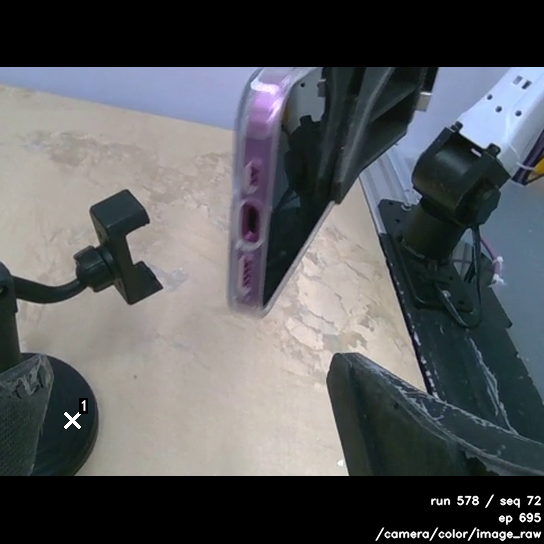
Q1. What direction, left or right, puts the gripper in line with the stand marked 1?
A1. That's left.

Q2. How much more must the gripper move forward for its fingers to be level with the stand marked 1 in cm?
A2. About 7.8 cm.

